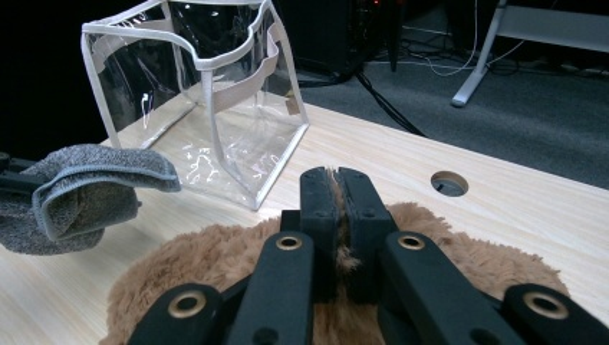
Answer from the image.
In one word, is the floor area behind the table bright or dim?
Dim

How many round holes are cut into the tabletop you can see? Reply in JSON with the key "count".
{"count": 1}

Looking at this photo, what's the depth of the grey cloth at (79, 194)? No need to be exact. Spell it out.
Twenty-eight centimetres.

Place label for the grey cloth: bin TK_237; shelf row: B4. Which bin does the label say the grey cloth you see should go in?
The grey cloth should go in bin TK_237.

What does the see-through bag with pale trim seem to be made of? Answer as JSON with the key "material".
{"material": "plastic"}

